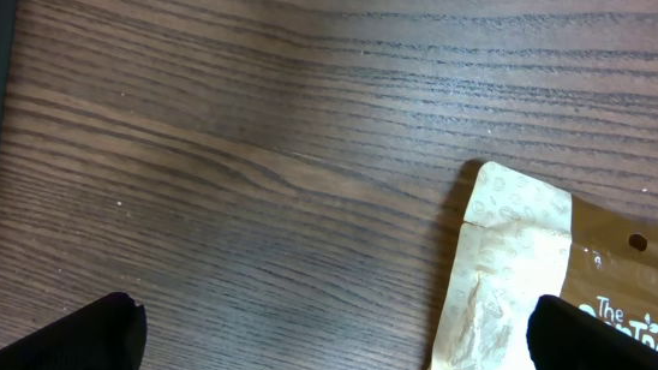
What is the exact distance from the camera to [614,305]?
15.7 cm

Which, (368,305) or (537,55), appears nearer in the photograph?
(537,55)

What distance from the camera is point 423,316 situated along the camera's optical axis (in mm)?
187

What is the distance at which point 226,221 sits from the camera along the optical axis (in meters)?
0.181

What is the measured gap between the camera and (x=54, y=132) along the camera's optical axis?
0.175 metres

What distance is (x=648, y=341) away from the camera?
158mm

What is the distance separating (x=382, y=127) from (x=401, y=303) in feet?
0.274

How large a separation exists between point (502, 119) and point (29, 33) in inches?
8.24

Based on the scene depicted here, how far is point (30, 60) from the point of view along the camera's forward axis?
0.554 ft

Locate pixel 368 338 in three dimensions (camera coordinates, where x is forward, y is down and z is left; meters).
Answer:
(0.191, 0.074, -0.019)

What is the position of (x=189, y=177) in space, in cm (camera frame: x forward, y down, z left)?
(17.7, -0.4, 6.4)

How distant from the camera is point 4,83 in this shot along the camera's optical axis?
169 millimetres

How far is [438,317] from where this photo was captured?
18.7 cm

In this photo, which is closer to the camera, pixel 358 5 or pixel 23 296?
pixel 358 5

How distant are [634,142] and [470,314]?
0.104 meters

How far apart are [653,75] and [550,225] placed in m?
0.077

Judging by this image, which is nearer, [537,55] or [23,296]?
[537,55]

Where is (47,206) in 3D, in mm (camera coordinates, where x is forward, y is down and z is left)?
(182, 10, 134)

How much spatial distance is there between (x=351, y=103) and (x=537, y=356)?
114 millimetres

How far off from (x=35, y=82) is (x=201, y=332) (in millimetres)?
139

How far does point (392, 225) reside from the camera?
0.586ft
